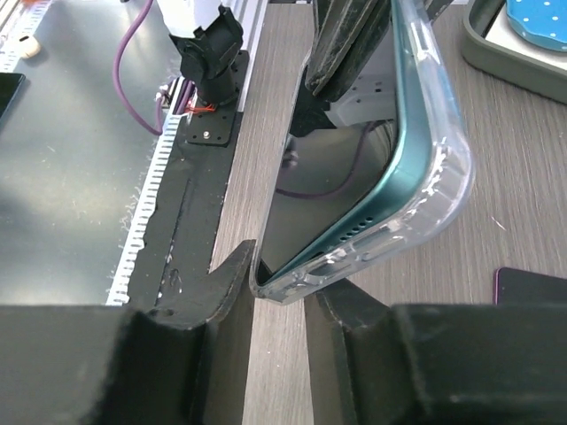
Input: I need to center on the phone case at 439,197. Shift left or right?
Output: Right
